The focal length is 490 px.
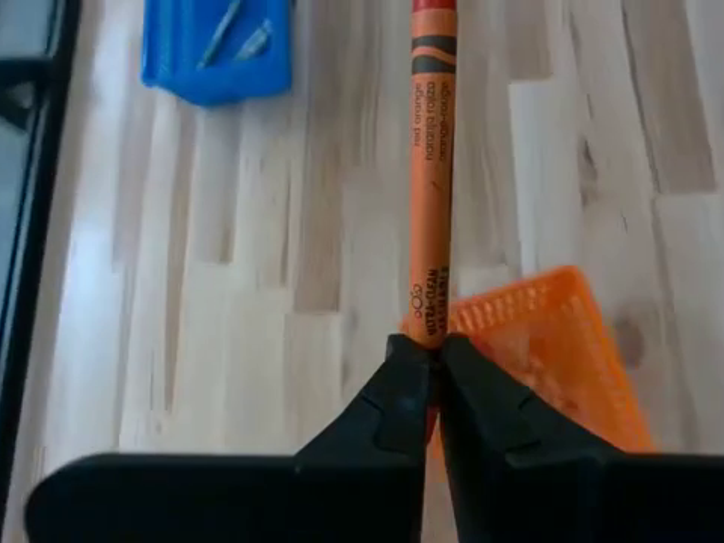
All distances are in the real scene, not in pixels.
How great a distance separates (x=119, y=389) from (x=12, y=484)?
0.371 feet

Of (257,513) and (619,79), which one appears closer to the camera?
(257,513)

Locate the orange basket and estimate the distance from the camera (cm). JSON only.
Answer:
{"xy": [551, 340], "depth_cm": 31.7}

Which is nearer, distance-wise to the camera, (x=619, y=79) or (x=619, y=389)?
(x=619, y=389)

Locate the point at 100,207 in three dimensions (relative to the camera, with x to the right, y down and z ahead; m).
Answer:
(-0.227, -0.056, 0.436)

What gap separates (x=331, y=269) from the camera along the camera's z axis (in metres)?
0.370

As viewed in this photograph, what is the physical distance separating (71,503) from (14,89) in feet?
1.843

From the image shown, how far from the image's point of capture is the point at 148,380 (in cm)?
38.7

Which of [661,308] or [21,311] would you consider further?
[21,311]

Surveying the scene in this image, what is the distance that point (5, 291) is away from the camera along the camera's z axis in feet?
1.400

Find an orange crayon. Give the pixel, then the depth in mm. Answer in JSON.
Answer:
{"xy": [427, 166], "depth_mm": 93}

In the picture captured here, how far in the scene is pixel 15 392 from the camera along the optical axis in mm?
407

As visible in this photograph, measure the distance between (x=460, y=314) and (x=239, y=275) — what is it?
0.184 m

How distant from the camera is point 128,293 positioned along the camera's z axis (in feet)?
1.341

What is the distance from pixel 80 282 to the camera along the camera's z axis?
42.3cm

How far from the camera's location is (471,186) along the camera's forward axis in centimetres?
35.7

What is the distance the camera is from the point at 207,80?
387 millimetres

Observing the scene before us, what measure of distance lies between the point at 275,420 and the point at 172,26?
32.7 cm

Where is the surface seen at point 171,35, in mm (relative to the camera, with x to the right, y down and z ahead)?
(-156, -194, 408)
